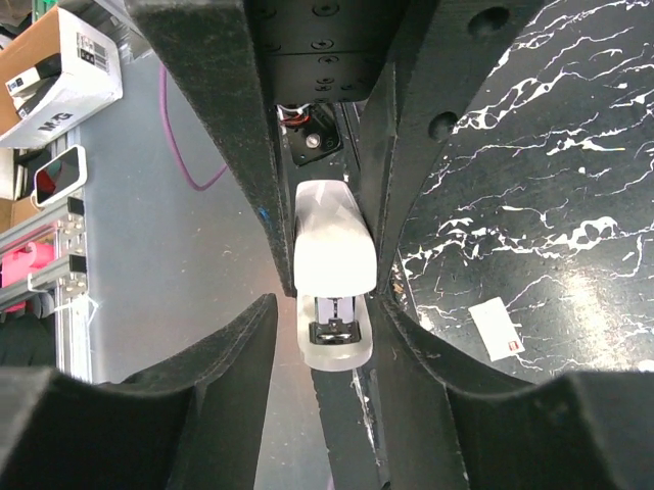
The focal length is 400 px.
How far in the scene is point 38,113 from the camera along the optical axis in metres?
0.672

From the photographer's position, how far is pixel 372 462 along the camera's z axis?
0.421m

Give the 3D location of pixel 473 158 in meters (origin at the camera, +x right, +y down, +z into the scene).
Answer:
(0.159, -0.098, 0.434)

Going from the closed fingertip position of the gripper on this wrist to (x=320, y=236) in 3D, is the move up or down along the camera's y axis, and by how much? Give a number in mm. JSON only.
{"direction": "up", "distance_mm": 24}

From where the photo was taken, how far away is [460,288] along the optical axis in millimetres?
416

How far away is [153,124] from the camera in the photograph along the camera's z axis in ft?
2.195

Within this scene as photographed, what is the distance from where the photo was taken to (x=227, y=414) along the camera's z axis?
0.072 meters

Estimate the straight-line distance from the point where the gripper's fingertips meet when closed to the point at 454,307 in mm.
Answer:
300

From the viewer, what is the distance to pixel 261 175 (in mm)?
118

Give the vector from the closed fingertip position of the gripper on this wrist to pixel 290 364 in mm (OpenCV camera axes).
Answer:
(-43, 120, 334)

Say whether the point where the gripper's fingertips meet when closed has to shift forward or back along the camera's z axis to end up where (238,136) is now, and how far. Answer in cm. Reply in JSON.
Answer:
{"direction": "back", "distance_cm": 4.2}

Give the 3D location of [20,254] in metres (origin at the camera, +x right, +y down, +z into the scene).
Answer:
(-0.587, 0.011, 0.758)

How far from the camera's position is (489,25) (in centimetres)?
8.2

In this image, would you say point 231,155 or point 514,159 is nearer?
point 231,155

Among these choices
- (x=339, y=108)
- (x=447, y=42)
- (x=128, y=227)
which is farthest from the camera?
(x=128, y=227)

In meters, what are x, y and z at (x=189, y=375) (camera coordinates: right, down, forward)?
(-0.026, 0.023, 0.074)

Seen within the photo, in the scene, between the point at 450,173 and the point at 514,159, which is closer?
the point at 514,159

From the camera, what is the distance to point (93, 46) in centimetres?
68.7

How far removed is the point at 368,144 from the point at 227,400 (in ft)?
0.350

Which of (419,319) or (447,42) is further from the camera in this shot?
(419,319)

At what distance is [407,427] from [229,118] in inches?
3.26

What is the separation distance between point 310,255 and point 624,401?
10.7 cm

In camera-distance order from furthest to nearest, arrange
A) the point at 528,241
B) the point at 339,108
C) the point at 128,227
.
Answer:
the point at 128,227 > the point at 339,108 > the point at 528,241

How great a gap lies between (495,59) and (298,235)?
8.2 centimetres

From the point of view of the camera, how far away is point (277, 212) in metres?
0.129

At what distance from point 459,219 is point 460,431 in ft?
1.320

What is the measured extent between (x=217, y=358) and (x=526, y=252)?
38.2cm
